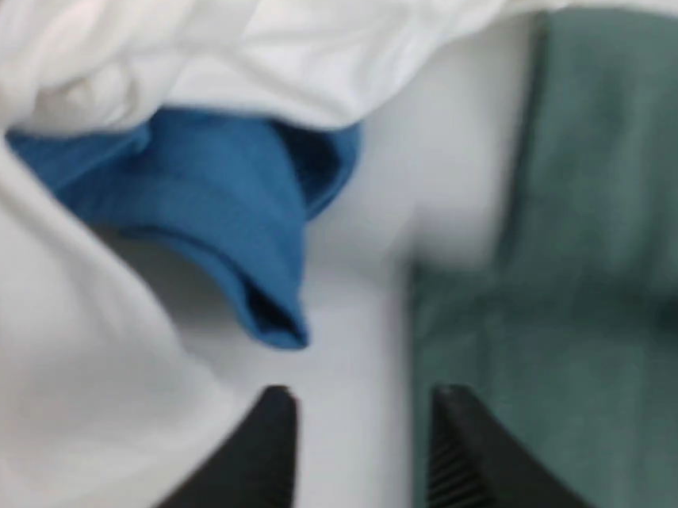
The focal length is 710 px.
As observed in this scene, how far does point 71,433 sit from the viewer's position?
14.5cm

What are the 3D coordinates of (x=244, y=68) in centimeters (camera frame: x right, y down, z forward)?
(-1.9, -3.8, 14.5)

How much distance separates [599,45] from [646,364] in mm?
85

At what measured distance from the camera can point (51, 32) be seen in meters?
0.126

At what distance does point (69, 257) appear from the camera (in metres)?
0.126

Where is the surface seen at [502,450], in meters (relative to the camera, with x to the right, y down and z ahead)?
(0.021, 0.025, 0.092)

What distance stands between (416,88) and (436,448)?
0.112 metres

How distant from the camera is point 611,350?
164 mm

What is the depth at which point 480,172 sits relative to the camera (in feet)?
0.602

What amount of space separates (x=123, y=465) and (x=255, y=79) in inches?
3.51

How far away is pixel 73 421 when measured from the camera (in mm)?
143

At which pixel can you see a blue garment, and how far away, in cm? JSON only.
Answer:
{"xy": [212, 194], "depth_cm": 15.2}

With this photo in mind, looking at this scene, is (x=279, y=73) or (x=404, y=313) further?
(x=404, y=313)

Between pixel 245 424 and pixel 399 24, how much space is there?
0.326ft

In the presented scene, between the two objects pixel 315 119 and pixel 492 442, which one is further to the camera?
pixel 315 119

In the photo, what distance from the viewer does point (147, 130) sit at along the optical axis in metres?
0.159

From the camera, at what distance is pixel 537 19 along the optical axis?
0.625 feet

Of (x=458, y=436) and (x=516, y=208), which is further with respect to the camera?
(x=516, y=208)
